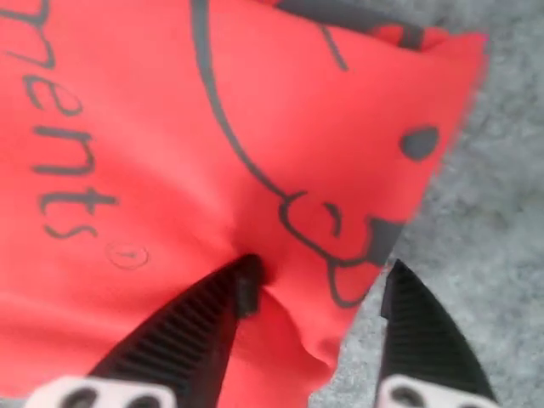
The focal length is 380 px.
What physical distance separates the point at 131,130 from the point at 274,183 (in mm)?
51

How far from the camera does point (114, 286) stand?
14.7 centimetres

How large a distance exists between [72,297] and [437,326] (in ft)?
0.43

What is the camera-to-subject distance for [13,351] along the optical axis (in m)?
0.16

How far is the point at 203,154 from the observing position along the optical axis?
0.420ft

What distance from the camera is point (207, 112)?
123mm

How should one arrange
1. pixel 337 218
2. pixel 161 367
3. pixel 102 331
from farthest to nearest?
1. pixel 102 331
2. pixel 337 218
3. pixel 161 367

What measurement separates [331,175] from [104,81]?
78 mm

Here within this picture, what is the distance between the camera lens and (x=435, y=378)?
3.17 inches

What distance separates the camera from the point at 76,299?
0.487 feet

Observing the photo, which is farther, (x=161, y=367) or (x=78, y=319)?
(x=78, y=319)

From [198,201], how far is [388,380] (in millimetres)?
84

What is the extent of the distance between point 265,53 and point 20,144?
0.288 ft

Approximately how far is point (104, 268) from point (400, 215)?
0.11 metres

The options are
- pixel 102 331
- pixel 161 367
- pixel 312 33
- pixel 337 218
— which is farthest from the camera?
pixel 102 331

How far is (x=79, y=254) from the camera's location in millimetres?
144

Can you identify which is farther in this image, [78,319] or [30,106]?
[78,319]

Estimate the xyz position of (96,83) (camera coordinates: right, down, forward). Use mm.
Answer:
(-58, -38, 122)

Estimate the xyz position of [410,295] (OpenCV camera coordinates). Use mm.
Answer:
(37, 26, 109)

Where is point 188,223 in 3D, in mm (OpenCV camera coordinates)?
(-33, 7, 138)

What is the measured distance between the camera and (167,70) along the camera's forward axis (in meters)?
0.12

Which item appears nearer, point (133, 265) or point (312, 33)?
point (312, 33)

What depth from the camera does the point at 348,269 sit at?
5.49 inches
